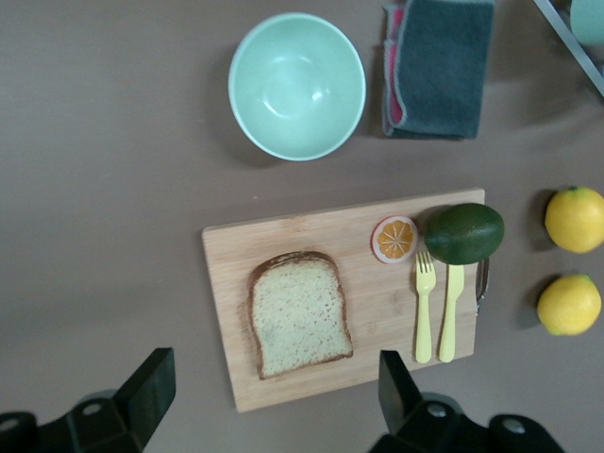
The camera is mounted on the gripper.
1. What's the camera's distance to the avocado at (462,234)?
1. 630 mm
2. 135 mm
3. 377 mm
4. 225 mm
3
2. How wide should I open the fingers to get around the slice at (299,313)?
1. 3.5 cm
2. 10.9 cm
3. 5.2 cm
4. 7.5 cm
2
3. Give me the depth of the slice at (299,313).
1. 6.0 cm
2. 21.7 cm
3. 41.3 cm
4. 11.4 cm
3
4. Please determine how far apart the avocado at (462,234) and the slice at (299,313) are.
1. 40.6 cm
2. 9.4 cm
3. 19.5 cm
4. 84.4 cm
3
